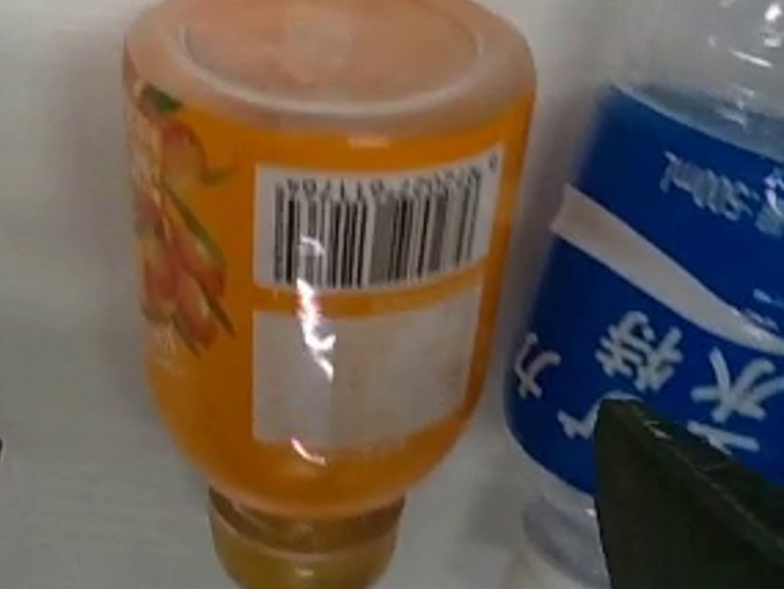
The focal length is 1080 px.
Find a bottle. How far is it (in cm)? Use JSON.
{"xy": [325, 122], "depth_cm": 14.5}
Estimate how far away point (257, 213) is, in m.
0.15
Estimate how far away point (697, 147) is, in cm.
17.8
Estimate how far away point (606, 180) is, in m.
0.19
